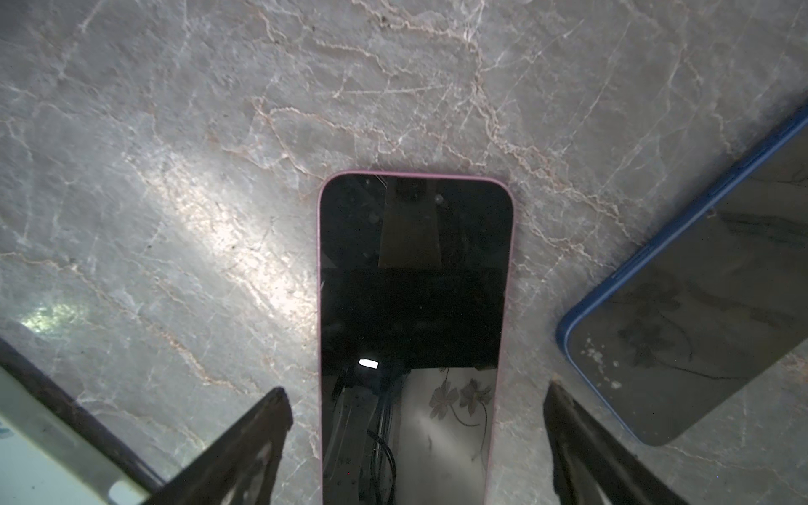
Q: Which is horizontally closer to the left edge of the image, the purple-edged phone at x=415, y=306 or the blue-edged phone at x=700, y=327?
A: The purple-edged phone
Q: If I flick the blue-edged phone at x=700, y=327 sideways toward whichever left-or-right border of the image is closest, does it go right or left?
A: Right
